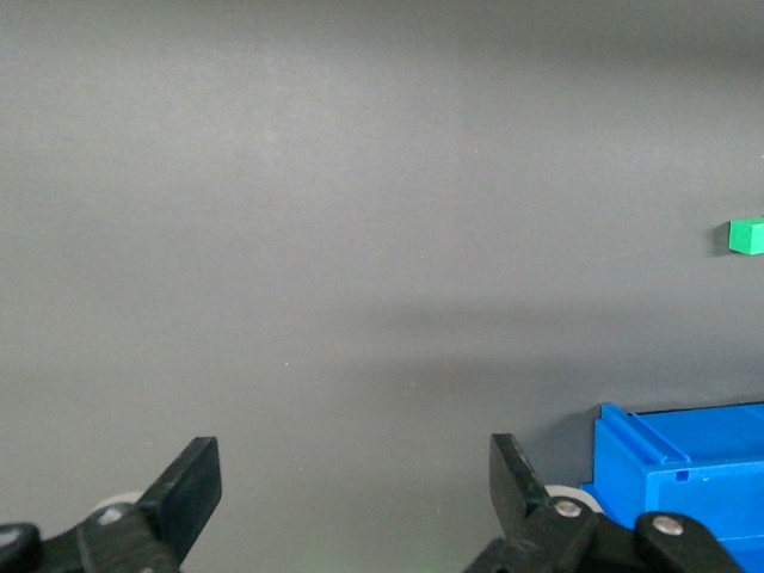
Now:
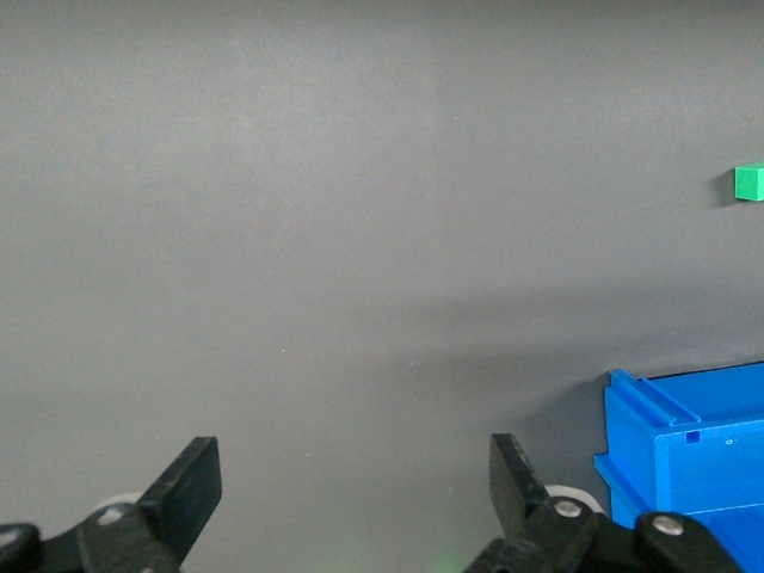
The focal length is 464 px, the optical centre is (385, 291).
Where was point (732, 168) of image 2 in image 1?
[728, 221]
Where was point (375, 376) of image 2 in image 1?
[376, 395]
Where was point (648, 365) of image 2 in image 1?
[638, 401]
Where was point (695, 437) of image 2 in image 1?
[684, 476]
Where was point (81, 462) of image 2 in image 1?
[67, 464]
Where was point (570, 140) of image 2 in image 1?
[581, 182]
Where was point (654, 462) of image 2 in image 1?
[644, 497]
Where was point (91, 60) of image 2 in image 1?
[119, 60]
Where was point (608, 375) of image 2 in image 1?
[599, 408]
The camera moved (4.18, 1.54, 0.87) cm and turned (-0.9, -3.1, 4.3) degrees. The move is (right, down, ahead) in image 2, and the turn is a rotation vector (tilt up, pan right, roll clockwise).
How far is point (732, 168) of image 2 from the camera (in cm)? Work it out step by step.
Same point in image 1: (728, 221)
Lens distortion: small
Without the rotation = (728, 221) rotated by (0.9, 3.1, -4.3) degrees = (763, 183)
Disparity in x = 763 - 732 = 31 px
Pixels from centre = 763 - 385 = 378 px
Depth = (focal length · move right - pixels from centre · move ahead) / disparity = (464 · 4.18 - 378 · 0.87) / 31 = (1939.52 - 328.86) / 31 = 1610.66 / 31 = 52.0 cm
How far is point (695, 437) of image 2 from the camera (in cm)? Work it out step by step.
Same point in image 1: (684, 476)
Lens distortion: small
Without the rotation = (684, 476) rotated by (0.9, 3.1, -4.3) degrees = (732, 450)
Disparity in x = 732 - 695 = 37 px
Pixels from centre = 732 - 385 = 347 px
Depth = (focal length · move right - pixels from centre · move ahead) / disparity = (464 · 4.18 - 347 · 0.87) / 37 = (1939.52 - 301.89) / 37 = 1637.63 / 37 = 44.3 cm
